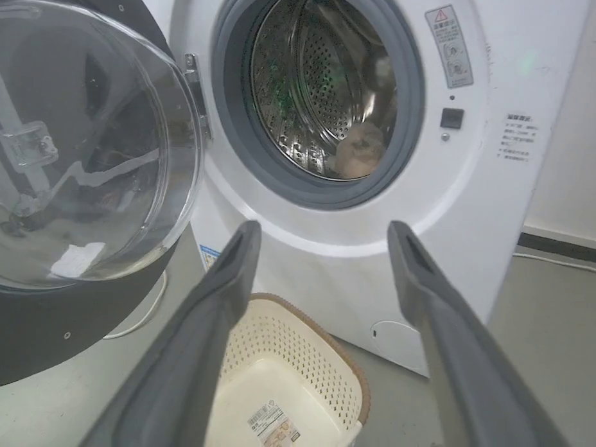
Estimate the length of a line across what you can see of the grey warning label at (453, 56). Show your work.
True size ≈ 8.1 cm
Edges: (438, 8), (463, 86)
Size in the image = √((463 - 438)² + (86 - 8)²) = 82 px
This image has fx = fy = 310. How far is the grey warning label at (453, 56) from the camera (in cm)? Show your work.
Distance = focal length × true size / size in the image = 310 × 8.1 / 82 = 30.6 cm
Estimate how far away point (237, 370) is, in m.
0.606
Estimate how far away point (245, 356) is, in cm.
61.7
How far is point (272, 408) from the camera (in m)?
0.550
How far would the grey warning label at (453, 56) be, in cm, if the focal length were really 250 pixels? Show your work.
Distance = focal length × true size / size in the image = 250 × 8.1 / 82 = 24.7 cm
